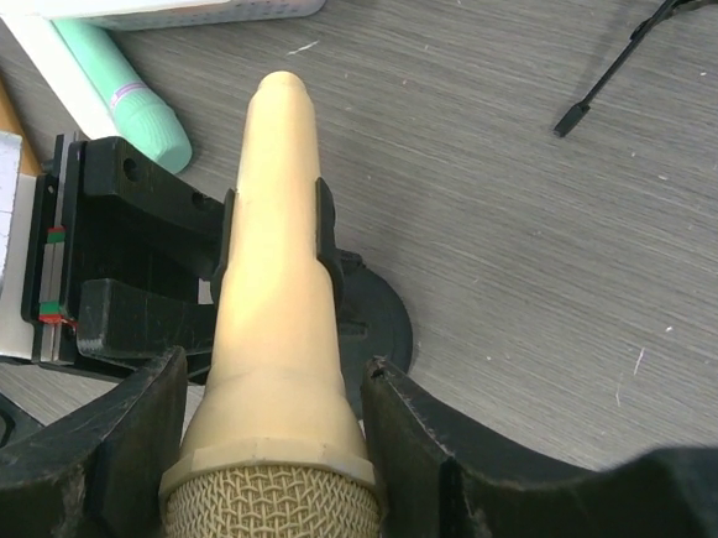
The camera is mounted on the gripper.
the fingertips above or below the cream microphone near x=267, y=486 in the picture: Above.
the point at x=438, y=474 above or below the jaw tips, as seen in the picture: Below.
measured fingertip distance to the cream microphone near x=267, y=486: 58 mm.
